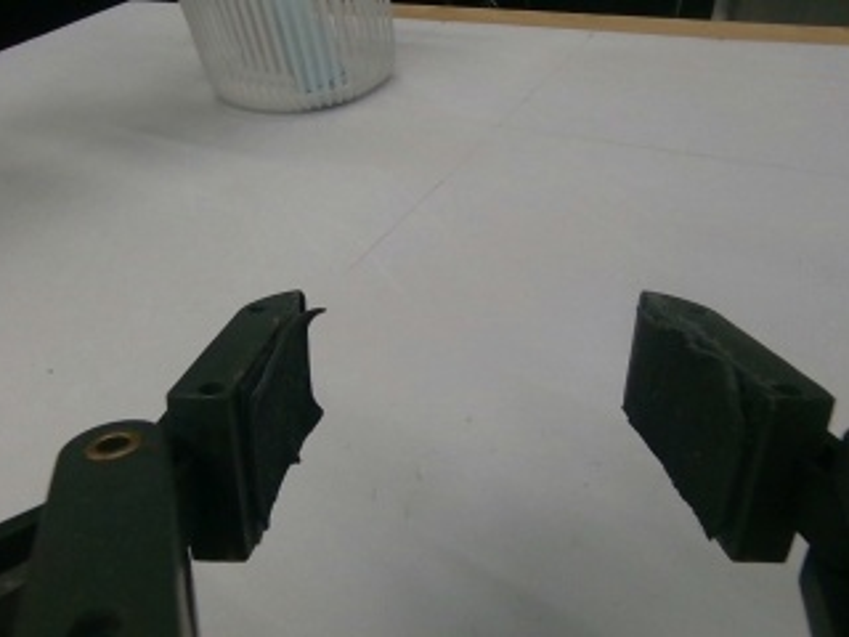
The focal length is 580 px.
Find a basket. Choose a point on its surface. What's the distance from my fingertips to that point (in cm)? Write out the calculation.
Where the fingertips would meet: at (469, 351), depth ≈ 11.2 cm
Basket: at (290, 54), depth ≈ 31.2 cm
Ahead = object depth - fingertip depth = 31.2 - 11.2 = 20.0 cm
Right of the fingertips ≈ -8.1 cm
Down from the fingertips ≈ -15.0 cm
Straight-line distance = √(ahead² + right² + down²) = √(20.0² + (-8.1)² + (-15.0)²) = 26.3 cm
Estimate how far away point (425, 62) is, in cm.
38.0
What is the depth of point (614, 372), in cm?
17.7
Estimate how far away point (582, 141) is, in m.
0.281
